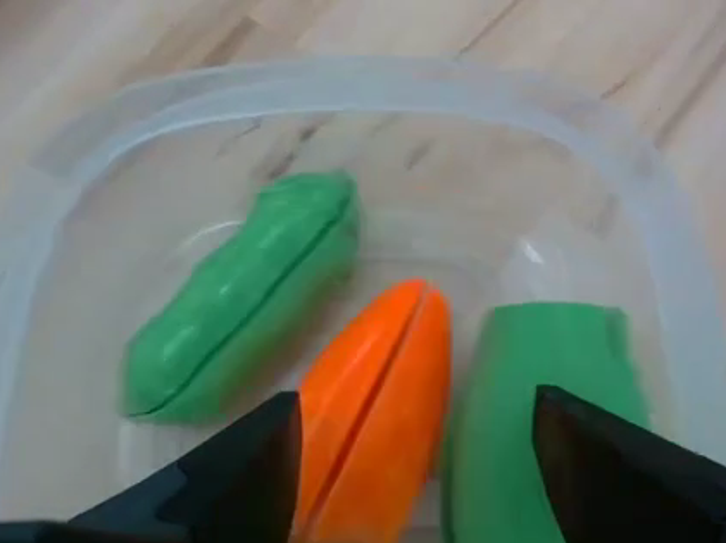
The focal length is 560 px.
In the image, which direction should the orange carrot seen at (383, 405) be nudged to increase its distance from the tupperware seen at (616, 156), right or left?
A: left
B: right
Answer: A
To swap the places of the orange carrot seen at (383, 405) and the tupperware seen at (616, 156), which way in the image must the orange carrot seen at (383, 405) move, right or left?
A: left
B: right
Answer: B
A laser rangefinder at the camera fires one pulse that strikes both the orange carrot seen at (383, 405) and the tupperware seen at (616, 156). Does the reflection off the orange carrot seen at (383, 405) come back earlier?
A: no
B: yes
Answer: B
